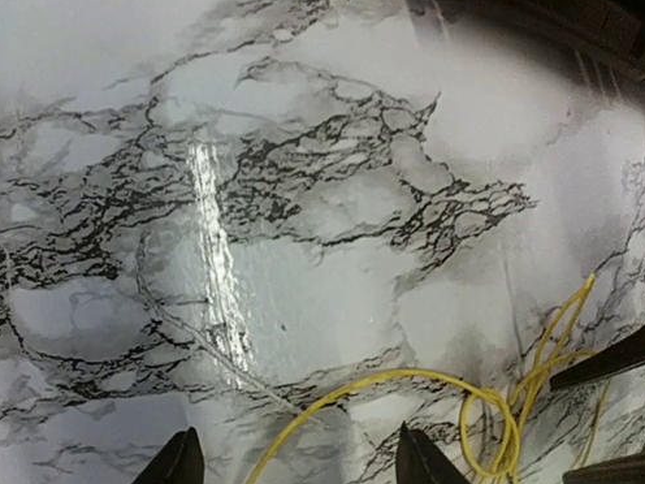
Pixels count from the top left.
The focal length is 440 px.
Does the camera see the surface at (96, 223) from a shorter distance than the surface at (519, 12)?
yep

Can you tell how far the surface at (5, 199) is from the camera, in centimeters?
10.1

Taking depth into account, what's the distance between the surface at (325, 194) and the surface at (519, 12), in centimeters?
10.0

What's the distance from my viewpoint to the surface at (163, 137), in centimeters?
11.8

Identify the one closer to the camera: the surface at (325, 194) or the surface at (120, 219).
surface at (120, 219)

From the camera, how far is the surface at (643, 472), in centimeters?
9.3

